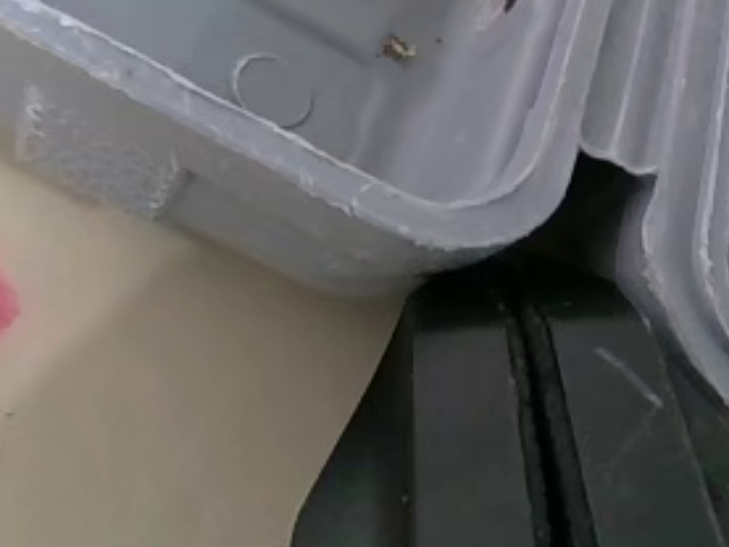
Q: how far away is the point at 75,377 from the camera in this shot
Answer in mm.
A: Approx. 87 millimetres.
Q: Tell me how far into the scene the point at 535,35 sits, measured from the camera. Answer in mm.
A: Approx. 85 millimetres.
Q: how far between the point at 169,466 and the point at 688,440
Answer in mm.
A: Approx. 42 millimetres.
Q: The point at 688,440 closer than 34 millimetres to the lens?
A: No.
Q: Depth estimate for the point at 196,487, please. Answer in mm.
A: Approx. 87 millimetres.
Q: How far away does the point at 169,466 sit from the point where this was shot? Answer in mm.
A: Approx. 87 millimetres.
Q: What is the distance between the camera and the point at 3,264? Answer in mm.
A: Approx. 88 millimetres.
